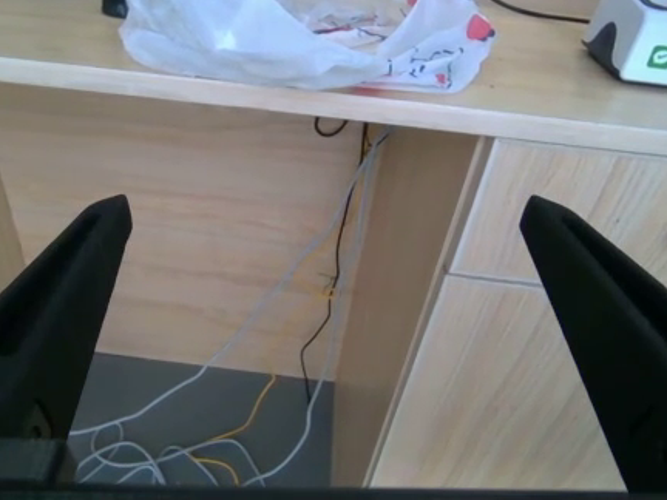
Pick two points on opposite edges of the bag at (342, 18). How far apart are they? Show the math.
Physical size ≈ 28.2 cm
Opposite edges: (127, 18), (485, 18)
Size in the image = 485 - 127 = 358 px
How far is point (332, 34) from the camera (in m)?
0.44
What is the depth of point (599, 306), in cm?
10.0
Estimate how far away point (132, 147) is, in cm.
93.9
